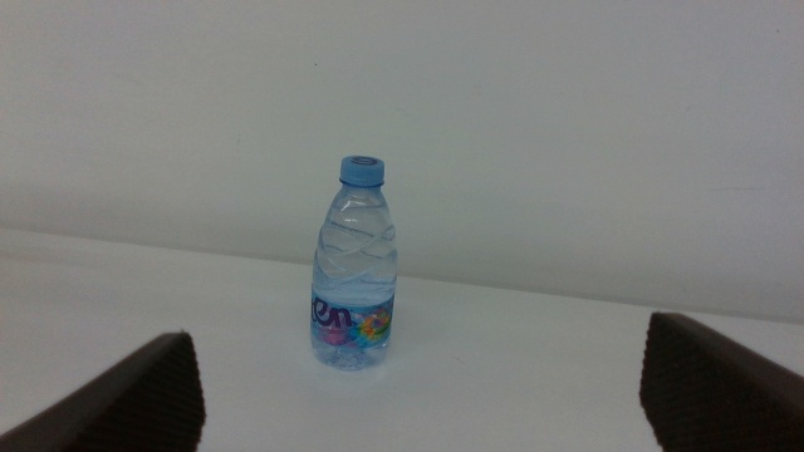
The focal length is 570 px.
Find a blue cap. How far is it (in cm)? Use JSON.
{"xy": [361, 168], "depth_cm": 39.5}
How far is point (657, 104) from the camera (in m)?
0.582
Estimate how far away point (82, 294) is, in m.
0.515
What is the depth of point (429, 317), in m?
0.538
